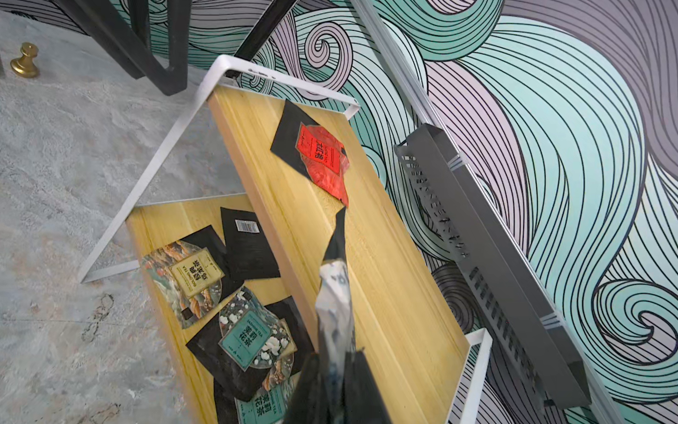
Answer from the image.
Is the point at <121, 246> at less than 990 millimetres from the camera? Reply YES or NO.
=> YES
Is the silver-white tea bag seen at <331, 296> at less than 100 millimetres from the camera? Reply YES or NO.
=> YES
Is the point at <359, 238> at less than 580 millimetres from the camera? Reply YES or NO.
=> YES
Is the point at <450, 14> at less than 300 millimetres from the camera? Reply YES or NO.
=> NO
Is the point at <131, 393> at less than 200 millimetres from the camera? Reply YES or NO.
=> NO
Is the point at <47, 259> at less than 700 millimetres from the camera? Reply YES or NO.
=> YES
